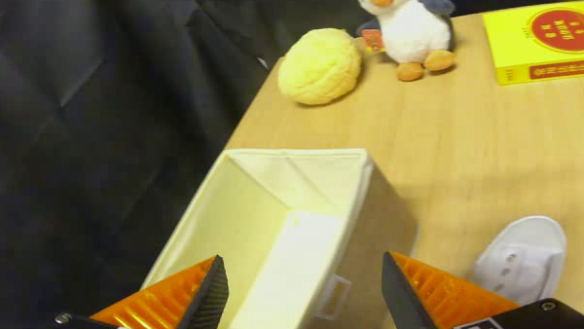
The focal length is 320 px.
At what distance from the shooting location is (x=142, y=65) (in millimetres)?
881

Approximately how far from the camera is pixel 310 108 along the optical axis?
593 millimetres

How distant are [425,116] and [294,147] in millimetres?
235

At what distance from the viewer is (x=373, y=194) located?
23.0 centimetres

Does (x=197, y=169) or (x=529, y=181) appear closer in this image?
(x=529, y=181)

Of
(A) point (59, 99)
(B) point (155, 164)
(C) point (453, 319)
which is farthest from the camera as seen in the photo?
(B) point (155, 164)

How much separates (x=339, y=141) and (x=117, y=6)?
2.895ft

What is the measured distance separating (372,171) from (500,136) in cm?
23.7

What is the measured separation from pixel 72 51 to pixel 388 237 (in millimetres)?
964

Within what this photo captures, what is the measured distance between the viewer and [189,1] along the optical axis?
0.878 metres

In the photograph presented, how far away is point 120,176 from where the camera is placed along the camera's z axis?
844 mm

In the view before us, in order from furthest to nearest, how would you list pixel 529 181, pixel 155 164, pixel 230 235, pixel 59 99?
pixel 155 164 > pixel 59 99 > pixel 230 235 > pixel 529 181

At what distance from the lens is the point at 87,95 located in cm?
76.6

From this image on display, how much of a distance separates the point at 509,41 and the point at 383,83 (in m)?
0.237

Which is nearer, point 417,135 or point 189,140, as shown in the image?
point 417,135

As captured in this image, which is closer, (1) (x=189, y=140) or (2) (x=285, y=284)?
(2) (x=285, y=284)

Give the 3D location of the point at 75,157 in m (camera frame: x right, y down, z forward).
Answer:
(-0.606, -0.005, 0.749)

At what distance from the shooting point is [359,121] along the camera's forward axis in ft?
1.662

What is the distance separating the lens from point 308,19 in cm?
83.0

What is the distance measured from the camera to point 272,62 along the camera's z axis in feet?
3.359

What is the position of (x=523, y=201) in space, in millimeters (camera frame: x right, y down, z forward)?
(248, 54, 279)

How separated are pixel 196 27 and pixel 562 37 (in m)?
0.998

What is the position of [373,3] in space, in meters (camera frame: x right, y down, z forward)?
(0.127, -0.283, 0.424)
